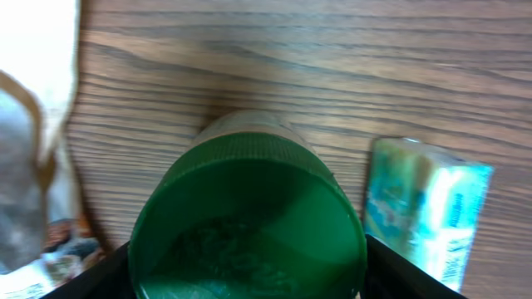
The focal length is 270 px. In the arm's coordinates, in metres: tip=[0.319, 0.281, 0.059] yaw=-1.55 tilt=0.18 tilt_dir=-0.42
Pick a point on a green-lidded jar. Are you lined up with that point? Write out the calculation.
Green-lidded jar: at (248, 232)
Going straight down, the gripper lands at: (263, 247)
Error right in the picture ≈ -0.006 m
Error up in the picture ≈ 0.019 m
Picture right, in the arm's axes = (cos(yaw), sin(yaw)) = (cos(-1.55), sin(-1.55)) = (0.021, -1.000)
Picture up, in the arm's axes = (-sin(yaw), cos(yaw)) = (1.000, 0.021)
Move = error right × picture right + error up × picture up = -0.006 × (0.021, -1.000) + 0.019 × (1.000, 0.021) = (0.019, 0.006) m
New position = tip + move = (0.319, 0.281) + (0.019, 0.006) = (0.338, 0.287) m
Length of the move = √(0.019² + 0.006²) = 0.01992 m
Lined up (within 0.02 m)? 0.01992 < 0.02, so yes
